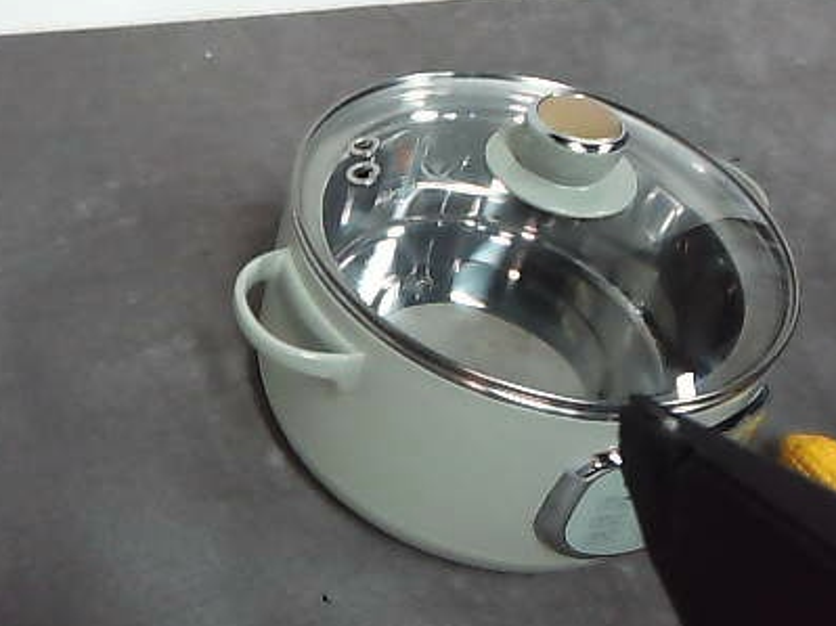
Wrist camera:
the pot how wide 206 mm.
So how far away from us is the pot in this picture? 392 mm.
